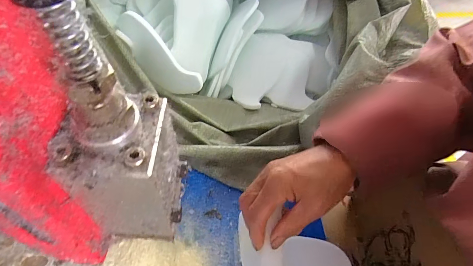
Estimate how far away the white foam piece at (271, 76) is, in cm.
57.5
